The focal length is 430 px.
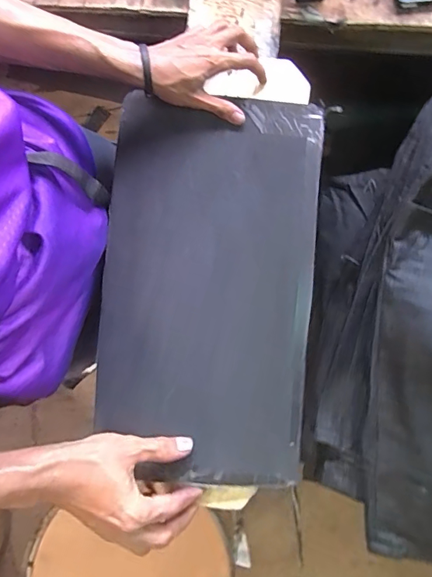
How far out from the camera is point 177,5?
0.54m

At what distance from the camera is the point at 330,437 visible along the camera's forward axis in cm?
63.4

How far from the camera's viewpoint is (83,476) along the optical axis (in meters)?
0.44

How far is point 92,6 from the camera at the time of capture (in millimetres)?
545

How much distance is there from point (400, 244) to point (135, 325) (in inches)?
13.12

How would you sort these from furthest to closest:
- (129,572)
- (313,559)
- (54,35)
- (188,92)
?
(313,559) → (129,572) → (188,92) → (54,35)

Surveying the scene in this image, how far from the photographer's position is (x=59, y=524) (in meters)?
0.96

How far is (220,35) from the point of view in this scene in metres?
0.46

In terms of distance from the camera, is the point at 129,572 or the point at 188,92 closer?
the point at 188,92

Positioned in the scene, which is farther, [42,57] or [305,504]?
[305,504]

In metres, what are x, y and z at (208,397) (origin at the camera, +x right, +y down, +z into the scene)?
(-0.006, 0.108, 0.517)

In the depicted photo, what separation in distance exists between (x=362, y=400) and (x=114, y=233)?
1.271 feet

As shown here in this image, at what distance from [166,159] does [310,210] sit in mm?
185

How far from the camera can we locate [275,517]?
4.513 ft

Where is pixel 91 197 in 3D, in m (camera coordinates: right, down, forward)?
(-0.136, -0.107, 0.470)

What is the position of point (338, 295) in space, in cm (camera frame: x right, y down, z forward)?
(20.3, 0.0, 71.9)

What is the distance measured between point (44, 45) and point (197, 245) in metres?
0.27

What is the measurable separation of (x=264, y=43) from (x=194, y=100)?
0.15 metres

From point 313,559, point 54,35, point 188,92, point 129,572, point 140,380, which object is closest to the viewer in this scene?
point 54,35

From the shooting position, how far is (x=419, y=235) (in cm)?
50.7

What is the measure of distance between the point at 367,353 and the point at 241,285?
219 millimetres

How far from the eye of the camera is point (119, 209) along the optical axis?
1.701 feet

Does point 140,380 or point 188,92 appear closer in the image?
point 188,92
